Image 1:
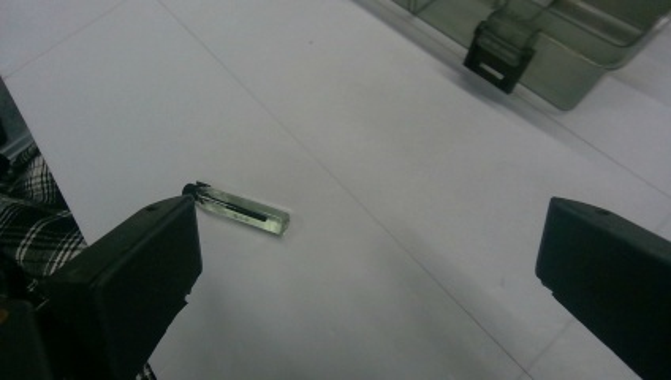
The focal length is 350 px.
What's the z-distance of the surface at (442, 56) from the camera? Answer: around 18.0 cm
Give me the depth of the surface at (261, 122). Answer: around 17.8 cm
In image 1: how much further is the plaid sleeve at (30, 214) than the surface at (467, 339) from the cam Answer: around 11.6 cm
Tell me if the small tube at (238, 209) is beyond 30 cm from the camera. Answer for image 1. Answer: no
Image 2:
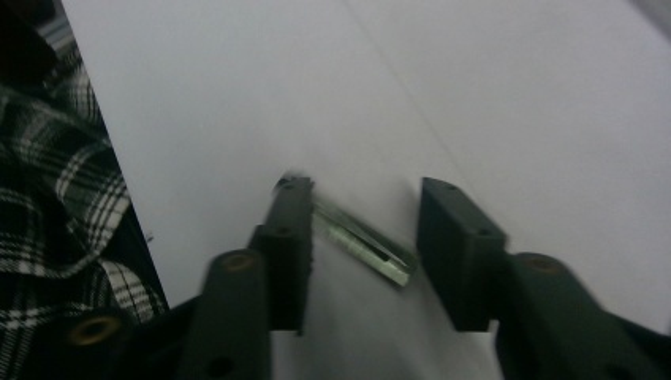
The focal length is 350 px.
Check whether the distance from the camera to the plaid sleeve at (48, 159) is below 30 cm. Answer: yes
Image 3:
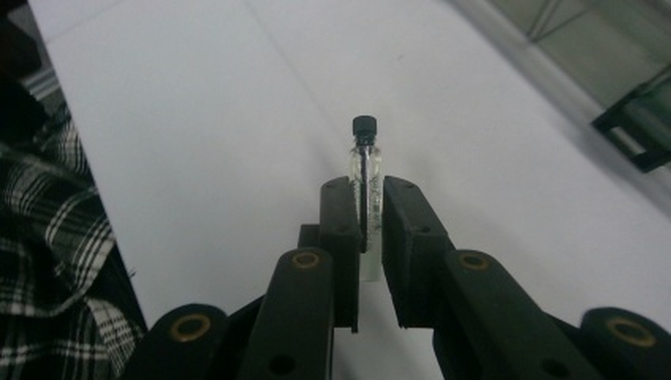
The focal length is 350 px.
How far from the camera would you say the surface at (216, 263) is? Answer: around 14.3 cm
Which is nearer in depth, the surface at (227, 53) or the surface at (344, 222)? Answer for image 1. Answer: the surface at (344, 222)
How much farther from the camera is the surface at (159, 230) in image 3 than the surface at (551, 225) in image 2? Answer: 4.2 cm
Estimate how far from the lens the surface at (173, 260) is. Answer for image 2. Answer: around 12.2 cm
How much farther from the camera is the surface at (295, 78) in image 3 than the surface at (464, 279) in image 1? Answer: 2.9 cm
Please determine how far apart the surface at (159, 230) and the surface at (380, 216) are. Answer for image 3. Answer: around 10.5 cm
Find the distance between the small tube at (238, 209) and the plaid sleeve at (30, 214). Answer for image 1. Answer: around 19.7 cm
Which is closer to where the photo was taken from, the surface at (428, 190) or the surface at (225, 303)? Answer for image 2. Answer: the surface at (225, 303)
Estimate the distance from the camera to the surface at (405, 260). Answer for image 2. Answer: around 10.7 cm
